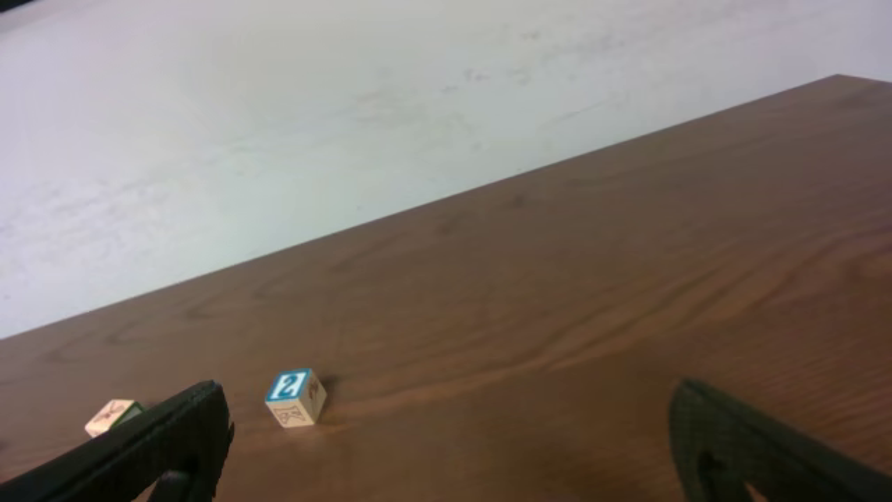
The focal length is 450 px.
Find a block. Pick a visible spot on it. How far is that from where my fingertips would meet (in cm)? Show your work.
Where the fingertips would meet: at (440, 415), depth ≈ 9.5 cm
Block: at (296, 396), depth ≈ 32.7 cm
Ahead = object depth - fingertip depth = 32.7 - 9.5 = 23.2 cm
Right of the fingertips ≈ -10.5 cm
Down from the fingertips ≈ 7.2 cm
Total distance = √(ahead² + right² + down²) = √(23.2² + (-10.5)² + 7.2²) = 26.5 cm
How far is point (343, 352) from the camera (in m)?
0.404
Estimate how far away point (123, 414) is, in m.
0.373
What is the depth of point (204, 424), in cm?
8.8
